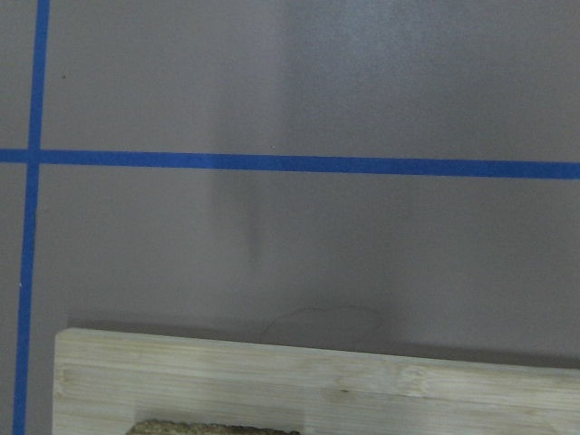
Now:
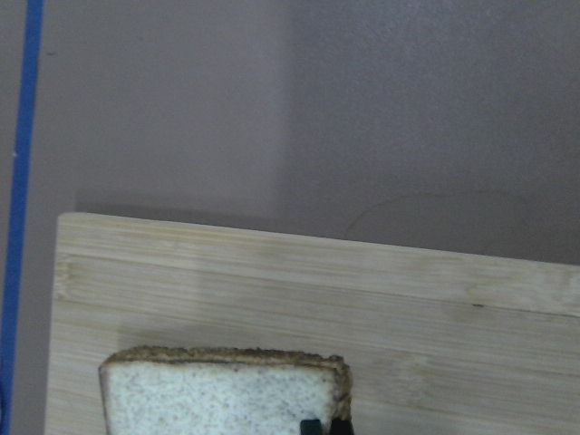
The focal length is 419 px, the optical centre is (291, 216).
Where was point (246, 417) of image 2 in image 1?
out of view
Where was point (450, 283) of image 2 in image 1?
[326, 376]
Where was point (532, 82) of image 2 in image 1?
[377, 231]
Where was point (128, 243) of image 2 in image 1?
[106, 354]
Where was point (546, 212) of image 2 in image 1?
[392, 320]
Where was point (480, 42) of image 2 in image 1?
[342, 204]
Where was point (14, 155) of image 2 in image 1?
[20, 285]
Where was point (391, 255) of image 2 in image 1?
[286, 358]
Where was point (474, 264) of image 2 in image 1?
[340, 362]
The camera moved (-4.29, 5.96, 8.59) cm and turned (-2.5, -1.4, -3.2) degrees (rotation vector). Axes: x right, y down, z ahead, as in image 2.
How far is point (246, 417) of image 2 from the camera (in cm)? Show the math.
Same point in image 1: out of view, so can't triangulate
Depth ≈ 16.4 cm
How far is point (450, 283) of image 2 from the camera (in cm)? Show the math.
Same point in image 1: (326, 376)
Lens distortion: small
With the camera's turn undone = (326, 376) rotated by (2.5, 1.4, 3.2) degrees = (327, 358)
Shift in x = 327 − 450 = -123 px
Pixels from centre = 327 − 291 = 36 px
Depth = (focal length × move right − pixels from centre × move ahead) ÷ shift = (419 × (-4.29) − 36 × 8.59) ÷ (-123) = (-1797.51 − 309.24) ÷ (-123) = -2106.75 ÷ (-123) = 17.1 cm
